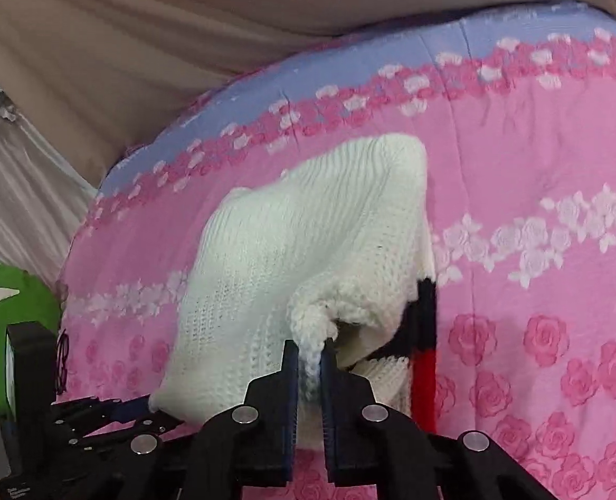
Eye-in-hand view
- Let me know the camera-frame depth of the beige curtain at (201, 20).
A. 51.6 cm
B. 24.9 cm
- A
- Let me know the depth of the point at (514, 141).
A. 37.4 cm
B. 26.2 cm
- B
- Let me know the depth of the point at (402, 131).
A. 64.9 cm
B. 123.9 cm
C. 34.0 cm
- C
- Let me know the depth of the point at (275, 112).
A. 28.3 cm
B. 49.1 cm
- B
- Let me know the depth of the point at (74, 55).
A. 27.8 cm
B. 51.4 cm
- B
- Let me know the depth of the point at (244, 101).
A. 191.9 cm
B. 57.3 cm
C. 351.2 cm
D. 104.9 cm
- B
